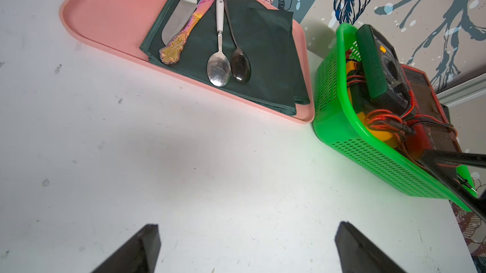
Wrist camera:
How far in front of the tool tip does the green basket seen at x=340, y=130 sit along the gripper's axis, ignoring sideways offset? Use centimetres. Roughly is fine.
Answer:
About 21 cm, forward only.
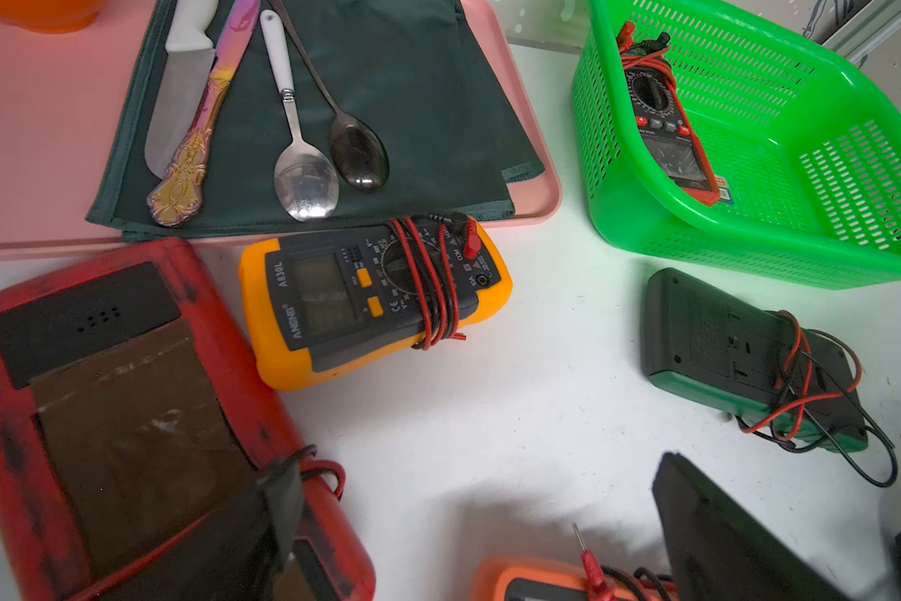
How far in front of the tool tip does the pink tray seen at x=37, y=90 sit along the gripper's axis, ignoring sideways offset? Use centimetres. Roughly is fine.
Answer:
About 18 cm, forward only.
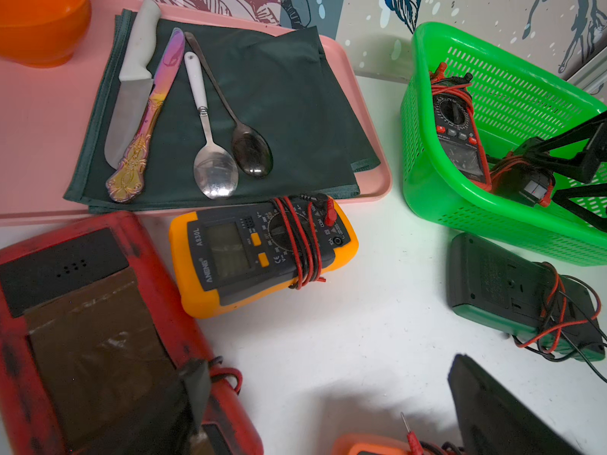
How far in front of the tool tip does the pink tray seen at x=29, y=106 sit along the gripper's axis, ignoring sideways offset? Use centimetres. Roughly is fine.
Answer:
About 18 cm, forward only.
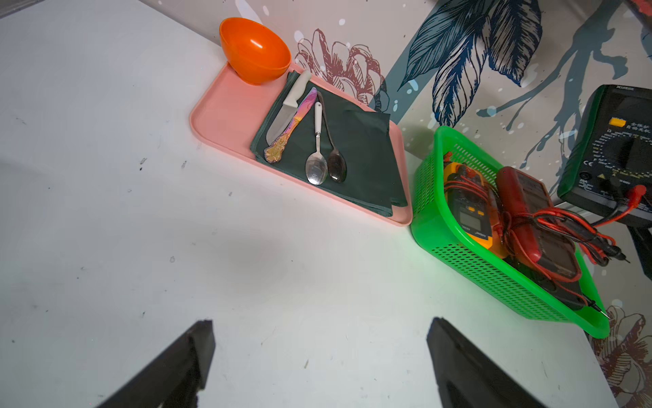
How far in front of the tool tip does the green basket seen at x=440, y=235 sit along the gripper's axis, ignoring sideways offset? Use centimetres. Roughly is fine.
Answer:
About 23 cm, forward only.
